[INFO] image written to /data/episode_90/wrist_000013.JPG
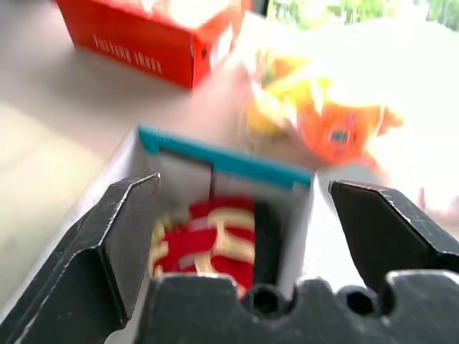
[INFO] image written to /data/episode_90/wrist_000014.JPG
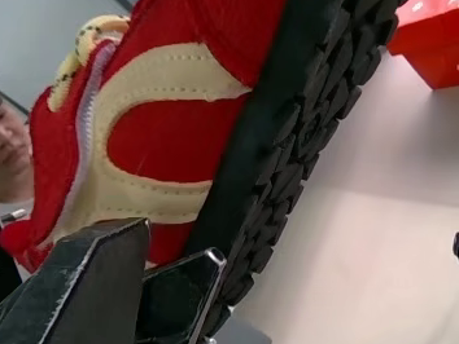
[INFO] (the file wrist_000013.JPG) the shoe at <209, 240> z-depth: 202 millimetres.
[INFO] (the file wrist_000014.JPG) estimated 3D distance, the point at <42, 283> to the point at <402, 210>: 397 millimetres.
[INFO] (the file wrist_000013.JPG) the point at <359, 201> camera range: 84 millimetres.
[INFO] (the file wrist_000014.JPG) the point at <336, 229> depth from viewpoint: 481 millimetres.
